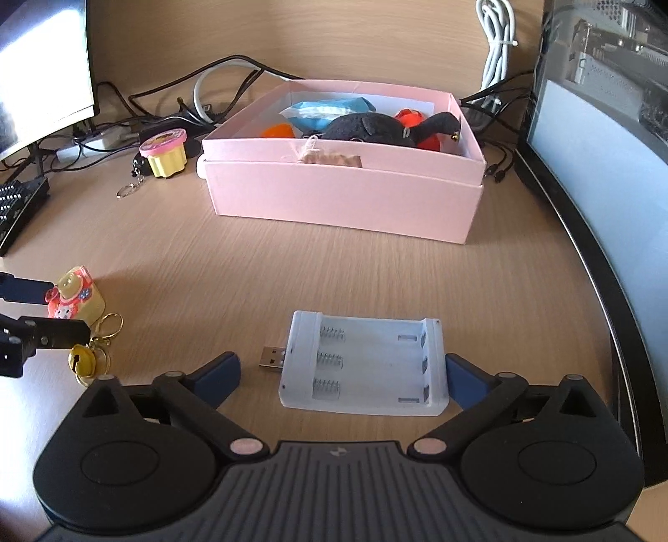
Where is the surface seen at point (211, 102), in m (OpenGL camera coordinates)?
(-0.189, 0.264, -0.377)

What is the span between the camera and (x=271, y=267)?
0.638 ft

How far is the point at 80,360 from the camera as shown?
0.13 meters

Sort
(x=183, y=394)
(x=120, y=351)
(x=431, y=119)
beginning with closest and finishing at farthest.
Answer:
(x=183, y=394) → (x=120, y=351) → (x=431, y=119)

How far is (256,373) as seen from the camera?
146mm

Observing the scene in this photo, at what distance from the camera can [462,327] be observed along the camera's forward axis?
0.16 meters

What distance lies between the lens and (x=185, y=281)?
0.19 meters

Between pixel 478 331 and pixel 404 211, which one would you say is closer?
pixel 478 331

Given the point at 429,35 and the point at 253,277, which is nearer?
the point at 253,277

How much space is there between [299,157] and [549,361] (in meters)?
0.20

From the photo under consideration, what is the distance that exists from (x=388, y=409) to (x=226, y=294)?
11.5 centimetres

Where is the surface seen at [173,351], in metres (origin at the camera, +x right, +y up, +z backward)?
(-0.093, -0.040, -0.152)

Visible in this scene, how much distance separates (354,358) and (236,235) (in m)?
0.14

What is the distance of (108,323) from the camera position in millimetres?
163

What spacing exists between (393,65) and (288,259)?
294mm

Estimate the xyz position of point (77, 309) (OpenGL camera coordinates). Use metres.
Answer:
(-0.168, -0.018, -0.145)

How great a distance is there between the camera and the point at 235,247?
207 mm

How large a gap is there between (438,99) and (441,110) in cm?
1.4

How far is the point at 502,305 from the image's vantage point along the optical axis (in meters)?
0.17

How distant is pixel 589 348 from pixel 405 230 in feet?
0.50

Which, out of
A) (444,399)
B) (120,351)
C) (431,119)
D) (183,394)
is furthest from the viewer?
(431,119)

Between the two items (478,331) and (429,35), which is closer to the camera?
(478,331)

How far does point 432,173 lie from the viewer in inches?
6.83
